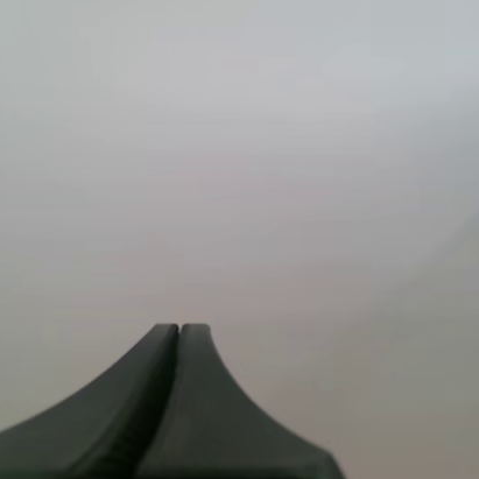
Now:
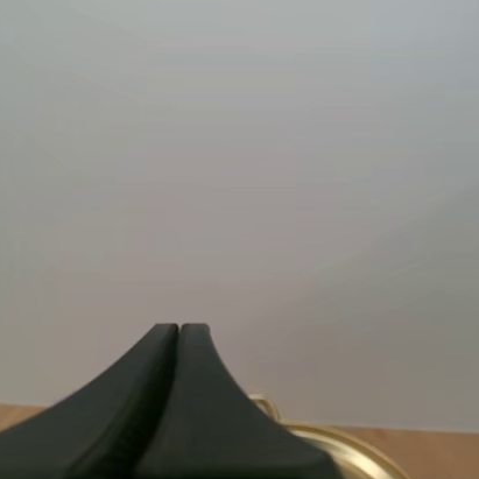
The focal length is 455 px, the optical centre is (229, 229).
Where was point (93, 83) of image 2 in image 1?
[35, 274]
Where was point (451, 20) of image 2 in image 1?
[311, 181]
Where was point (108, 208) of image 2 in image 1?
[62, 371]
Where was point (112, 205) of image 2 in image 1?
[65, 369]
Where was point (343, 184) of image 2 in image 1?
[253, 318]
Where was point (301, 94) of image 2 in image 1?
[207, 255]
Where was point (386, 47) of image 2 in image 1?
[266, 208]
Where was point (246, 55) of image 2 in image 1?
[157, 232]
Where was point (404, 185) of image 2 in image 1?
[302, 309]
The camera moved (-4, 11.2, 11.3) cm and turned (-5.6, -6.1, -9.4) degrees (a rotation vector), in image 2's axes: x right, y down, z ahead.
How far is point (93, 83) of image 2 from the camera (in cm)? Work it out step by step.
Same point in image 1: (35, 274)
Lens distortion: small
Without the rotation = (35, 274) rotated by (5.6, 6.1, 9.4) degrees = (89, 202)
Shift in y = 202 - 83 = 119 px
Pixels from centre = 202 - 229 = -27 px
Depth = (focal length · move down - pixels from centre · move ahead) / shift = (455 · 11.2 - (-27) · 11.3) / 119 = (5096 - (-305.1)) / 119 = 5401.1 / 119 = 45.4 cm
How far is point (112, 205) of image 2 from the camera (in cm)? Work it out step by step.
Same point in image 1: (65, 369)
Lens distortion: small
Without the rotation = (65, 369) rotated by (5.6, 6.1, 9.4) degrees = (105, 295)
Shift in y = 295 - 205 = 90 px
Pixels from centre = 295 - 229 = 66 px
Depth = (focal length · move down - pixels from centre · move ahead) / shift = (455 · 11.2 - 66 · 11.3) / 90 = (5096 - 745.8) / 90 = 4350.2 / 90 = 48.3 cm
